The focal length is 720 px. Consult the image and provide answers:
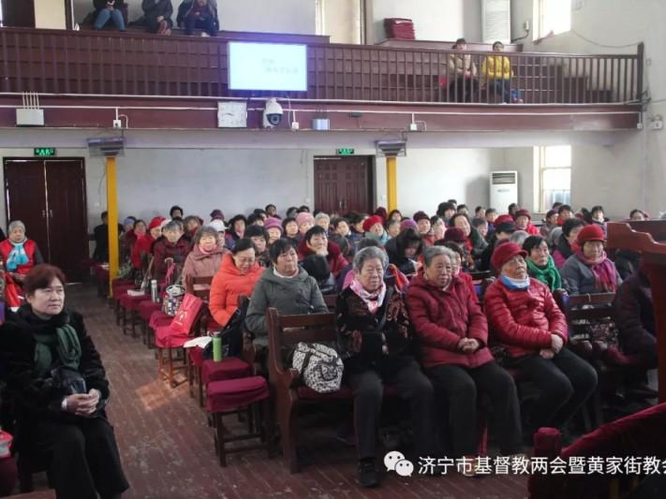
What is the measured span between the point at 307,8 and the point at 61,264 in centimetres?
692

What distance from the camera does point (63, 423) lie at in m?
3.27

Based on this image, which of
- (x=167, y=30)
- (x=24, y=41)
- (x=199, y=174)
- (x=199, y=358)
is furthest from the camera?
(x=199, y=174)

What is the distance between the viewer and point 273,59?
1005 centimetres

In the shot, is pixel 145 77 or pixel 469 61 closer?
pixel 145 77

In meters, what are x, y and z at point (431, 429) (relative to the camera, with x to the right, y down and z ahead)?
(0.54, 0.99, 4.00)

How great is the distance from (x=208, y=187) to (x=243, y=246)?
29.1 ft

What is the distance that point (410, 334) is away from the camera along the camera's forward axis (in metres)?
4.16

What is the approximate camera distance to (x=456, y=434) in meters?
3.98

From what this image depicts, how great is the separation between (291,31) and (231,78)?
500 cm

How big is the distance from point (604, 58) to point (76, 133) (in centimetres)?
843

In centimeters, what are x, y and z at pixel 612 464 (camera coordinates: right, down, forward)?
(60, 47, 157)

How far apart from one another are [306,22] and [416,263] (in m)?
9.77

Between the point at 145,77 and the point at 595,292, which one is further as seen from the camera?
the point at 145,77

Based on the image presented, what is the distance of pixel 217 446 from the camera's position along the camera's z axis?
4204 mm

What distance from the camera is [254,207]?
46.9 ft

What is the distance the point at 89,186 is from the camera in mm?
12871

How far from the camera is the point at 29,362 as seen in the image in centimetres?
331

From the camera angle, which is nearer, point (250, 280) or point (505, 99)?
point (250, 280)

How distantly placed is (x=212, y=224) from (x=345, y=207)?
7563 millimetres

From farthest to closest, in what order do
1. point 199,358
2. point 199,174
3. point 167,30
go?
point 199,174, point 167,30, point 199,358

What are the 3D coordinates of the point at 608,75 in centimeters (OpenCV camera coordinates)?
(478, -302, 1256)

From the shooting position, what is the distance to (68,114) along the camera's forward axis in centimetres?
922
